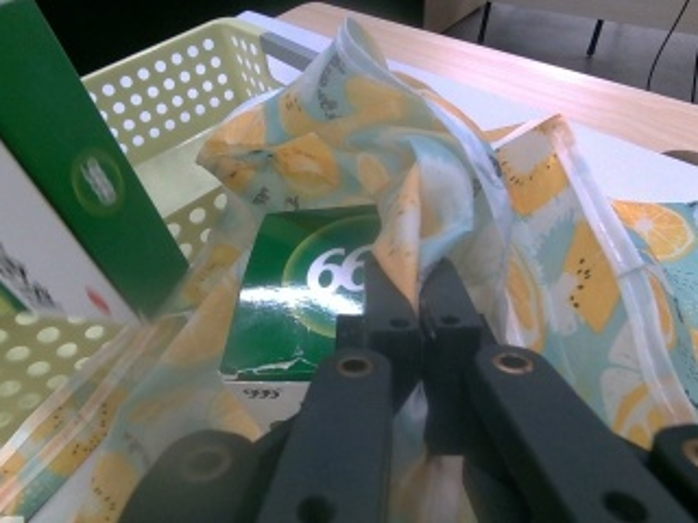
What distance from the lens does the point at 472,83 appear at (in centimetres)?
45.4

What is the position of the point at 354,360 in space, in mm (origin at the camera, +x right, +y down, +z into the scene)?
(1, 15, 73)

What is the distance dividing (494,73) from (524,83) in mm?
36

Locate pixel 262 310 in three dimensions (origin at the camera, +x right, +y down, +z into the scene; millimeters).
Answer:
(-27, 16, 152)

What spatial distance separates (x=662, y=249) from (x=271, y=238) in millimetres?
223

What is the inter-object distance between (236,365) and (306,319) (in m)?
0.024

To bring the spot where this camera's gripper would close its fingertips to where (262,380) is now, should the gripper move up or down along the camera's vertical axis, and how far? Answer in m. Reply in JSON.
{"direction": "down", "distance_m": 0.023}

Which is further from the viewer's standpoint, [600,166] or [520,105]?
[520,105]

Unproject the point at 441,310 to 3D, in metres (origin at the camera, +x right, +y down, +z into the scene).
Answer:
(0.017, 0.009, 0.086)

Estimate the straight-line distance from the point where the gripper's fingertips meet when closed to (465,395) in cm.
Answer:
3.6

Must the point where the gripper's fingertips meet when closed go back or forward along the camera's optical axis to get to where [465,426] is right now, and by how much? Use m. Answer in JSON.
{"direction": "back", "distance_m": 0.033}

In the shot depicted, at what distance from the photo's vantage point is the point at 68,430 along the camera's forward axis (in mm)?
230

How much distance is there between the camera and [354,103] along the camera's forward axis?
5.85 inches

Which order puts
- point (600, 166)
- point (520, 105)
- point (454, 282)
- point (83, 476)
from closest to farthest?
point (454, 282)
point (83, 476)
point (600, 166)
point (520, 105)

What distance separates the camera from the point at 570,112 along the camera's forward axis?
1.307 ft

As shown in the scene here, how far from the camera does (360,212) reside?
172 millimetres

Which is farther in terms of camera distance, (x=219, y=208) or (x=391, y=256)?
(x=219, y=208)

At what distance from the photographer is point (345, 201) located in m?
0.176

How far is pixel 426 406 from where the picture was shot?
86 millimetres

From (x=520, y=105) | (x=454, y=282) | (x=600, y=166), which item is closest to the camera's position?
(x=454, y=282)

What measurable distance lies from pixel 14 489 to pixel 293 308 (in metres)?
0.180

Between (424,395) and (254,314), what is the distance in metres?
0.078

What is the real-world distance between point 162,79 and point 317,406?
39.8 centimetres

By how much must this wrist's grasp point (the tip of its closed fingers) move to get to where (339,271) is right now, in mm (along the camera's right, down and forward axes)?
(-15, -5, 43)

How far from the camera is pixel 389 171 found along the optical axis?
146 millimetres

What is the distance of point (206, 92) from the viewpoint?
0.417 metres

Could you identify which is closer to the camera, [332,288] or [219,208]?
[332,288]
